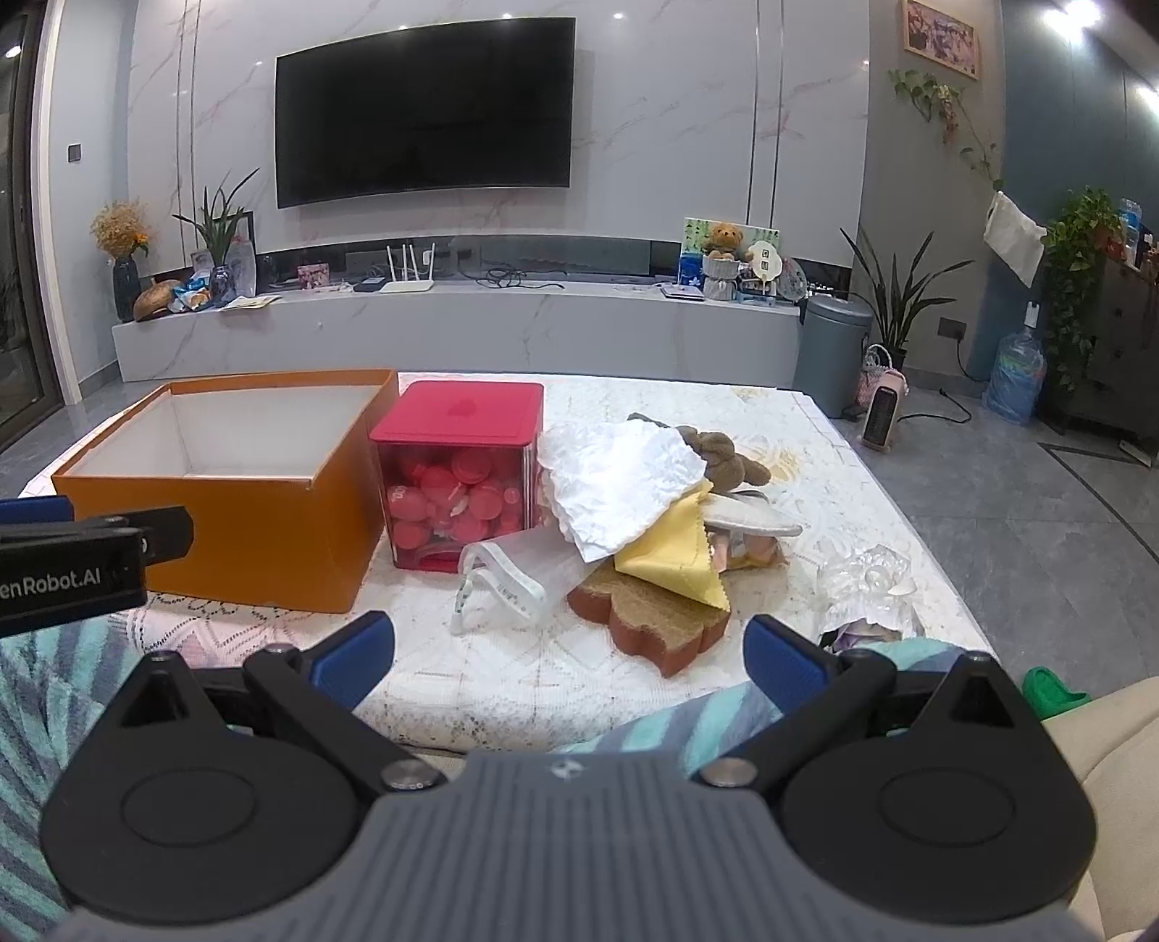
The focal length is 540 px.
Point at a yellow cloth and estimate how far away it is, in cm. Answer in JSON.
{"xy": [674, 554], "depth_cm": 37.8}
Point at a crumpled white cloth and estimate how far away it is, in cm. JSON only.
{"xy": [616, 479], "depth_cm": 43.1}
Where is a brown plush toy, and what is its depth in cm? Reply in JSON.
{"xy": [725, 450], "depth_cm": 44.4}
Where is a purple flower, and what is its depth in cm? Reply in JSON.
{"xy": [869, 587], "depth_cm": 35.1}
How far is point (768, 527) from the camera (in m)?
0.382
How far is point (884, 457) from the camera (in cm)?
158.1
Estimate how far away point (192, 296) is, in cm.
192.0
